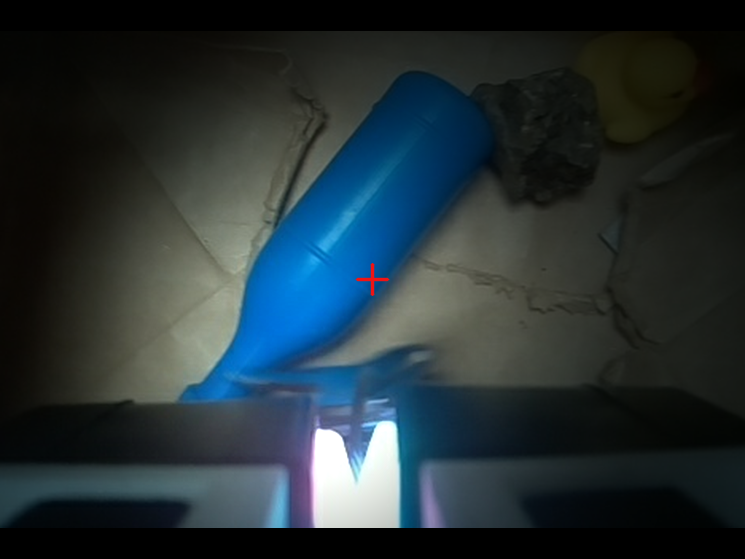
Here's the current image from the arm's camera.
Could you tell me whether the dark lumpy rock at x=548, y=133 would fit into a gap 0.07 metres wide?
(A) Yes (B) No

(A)

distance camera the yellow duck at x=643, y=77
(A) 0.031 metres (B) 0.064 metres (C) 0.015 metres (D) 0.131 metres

(D)

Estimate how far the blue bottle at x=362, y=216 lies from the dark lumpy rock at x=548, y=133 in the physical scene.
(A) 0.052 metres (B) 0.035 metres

(A)

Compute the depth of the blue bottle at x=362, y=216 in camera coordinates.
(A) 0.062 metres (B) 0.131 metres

(B)

